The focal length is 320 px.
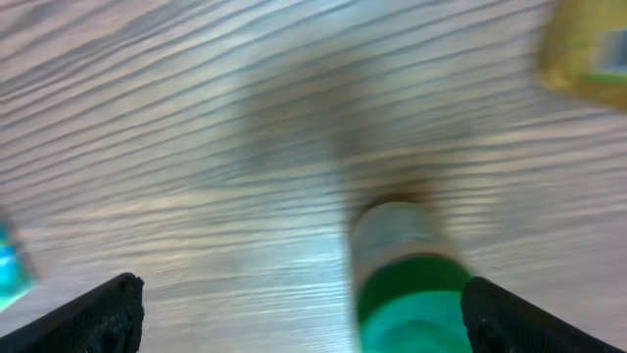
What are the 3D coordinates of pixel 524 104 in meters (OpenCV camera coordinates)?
(0.122, -0.040, 0.179)

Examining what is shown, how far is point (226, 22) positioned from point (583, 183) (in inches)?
9.15

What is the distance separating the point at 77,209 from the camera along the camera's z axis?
8.44 inches

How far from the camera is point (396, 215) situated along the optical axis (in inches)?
7.32

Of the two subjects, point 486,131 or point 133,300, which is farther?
point 486,131

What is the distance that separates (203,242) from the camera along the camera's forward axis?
221 millimetres

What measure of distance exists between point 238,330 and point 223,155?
0.145 m

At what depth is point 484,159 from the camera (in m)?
0.192

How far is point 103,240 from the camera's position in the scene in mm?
223

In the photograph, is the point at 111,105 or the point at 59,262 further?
the point at 59,262

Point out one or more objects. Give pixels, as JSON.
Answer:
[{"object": "jar", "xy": [407, 284]}]

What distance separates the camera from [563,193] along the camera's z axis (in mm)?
198

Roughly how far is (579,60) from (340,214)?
0.518 ft

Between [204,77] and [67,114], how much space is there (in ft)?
0.293

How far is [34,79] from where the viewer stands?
0.183 metres

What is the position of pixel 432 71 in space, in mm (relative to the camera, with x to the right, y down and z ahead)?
(67, -57, 174)

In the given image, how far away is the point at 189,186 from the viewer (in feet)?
0.673

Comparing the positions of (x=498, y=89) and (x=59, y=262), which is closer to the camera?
(x=498, y=89)
